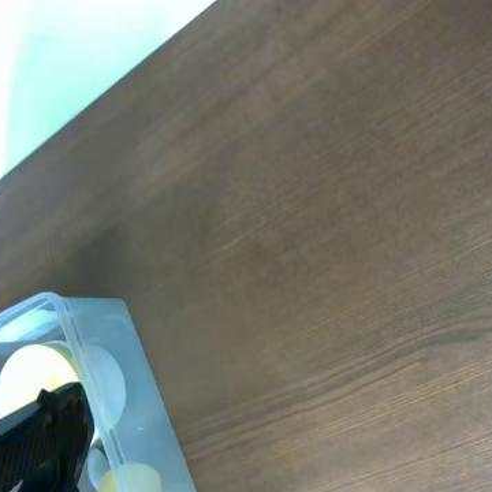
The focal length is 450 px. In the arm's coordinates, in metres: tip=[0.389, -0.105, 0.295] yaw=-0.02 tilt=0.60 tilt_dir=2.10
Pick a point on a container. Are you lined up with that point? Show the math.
Container: at (86, 325)
Going straight down, the gripper lands at: (424, 311)
Gap right in the picture ≈ -0.309 m
Gap up in the picture ≈ -0.019 m
Picture right, in the arm's axes = (cos(yaw), sin(yaw)) = (cos(-0.02), sin(-0.02)) = (1.000, -0.020)
Picture up, in the arm's axes = (-sin(yaw), cos(yaw)) = (0.020, 1.000)
Move = gap right × picture right + gap up × picture up = -0.309 × (1.000, -0.020) + (-0.019) × (0.020, 1.000) = (-0.309, -0.013) m
Goal = tip + move = (0.389, -0.105) + (-0.309, -0.013) = (0.080, -0.118) m
Length of the move = √((-0.309)² + (-0.013)²) = 0.309 m
Lined up (within 0.02 m)? 0.309 ≥ 0.02, so no
